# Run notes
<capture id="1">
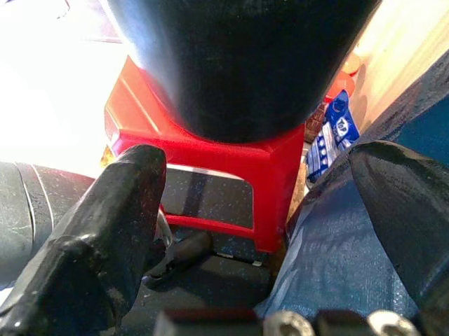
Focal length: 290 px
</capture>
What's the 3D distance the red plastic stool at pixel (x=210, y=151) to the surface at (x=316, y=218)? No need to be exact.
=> 179 mm
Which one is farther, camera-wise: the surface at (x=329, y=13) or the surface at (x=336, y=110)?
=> the surface at (x=336, y=110)
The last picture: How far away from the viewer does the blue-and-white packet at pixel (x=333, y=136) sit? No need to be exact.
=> 763 mm
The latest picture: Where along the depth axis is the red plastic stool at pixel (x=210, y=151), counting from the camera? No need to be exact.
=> 344 mm
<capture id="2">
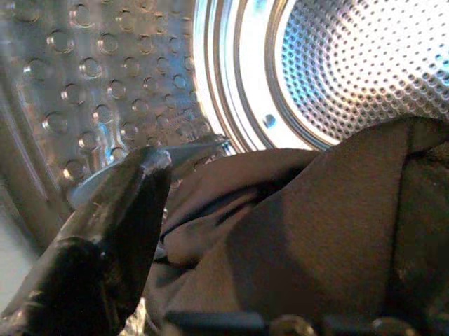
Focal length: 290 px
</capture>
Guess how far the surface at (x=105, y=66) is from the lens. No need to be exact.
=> 346 mm
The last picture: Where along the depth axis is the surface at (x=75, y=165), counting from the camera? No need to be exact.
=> 294 mm
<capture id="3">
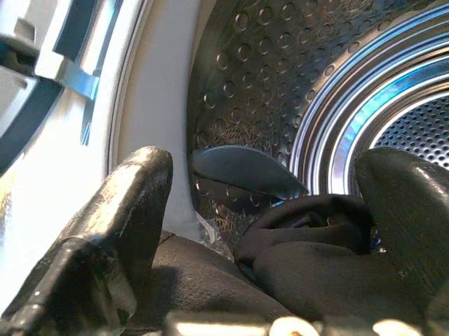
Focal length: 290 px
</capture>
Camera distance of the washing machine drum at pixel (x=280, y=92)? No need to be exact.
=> 508 mm
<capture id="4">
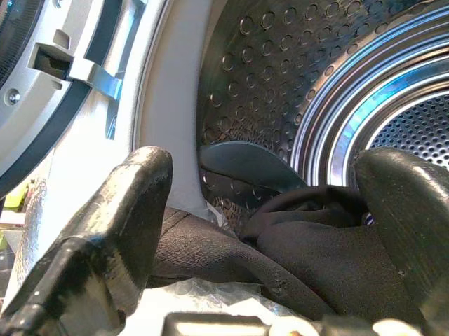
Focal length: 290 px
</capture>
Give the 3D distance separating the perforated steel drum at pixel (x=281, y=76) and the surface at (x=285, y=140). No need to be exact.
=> 145 mm
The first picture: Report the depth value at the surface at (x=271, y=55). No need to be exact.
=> 201 mm
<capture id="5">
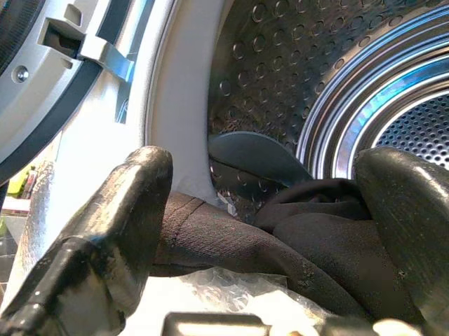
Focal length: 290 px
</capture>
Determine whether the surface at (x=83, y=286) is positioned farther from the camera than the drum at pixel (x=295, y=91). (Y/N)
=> N
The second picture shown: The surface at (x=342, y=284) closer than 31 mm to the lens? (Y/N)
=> N
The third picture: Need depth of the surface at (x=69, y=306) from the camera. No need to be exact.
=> 53 mm
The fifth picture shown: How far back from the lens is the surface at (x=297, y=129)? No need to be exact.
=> 606 mm
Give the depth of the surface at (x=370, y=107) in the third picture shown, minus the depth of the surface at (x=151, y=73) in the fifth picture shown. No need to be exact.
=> 377 mm
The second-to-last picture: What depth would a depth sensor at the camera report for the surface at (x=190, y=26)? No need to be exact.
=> 246 mm
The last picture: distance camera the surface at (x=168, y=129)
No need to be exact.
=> 216 mm
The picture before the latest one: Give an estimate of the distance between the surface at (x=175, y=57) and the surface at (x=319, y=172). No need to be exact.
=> 488 mm
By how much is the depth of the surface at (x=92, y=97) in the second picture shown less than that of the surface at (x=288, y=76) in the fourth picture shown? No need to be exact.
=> 196 mm
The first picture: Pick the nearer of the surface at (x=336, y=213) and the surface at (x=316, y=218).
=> the surface at (x=336, y=213)
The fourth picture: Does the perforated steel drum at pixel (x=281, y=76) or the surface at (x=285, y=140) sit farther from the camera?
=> the surface at (x=285, y=140)
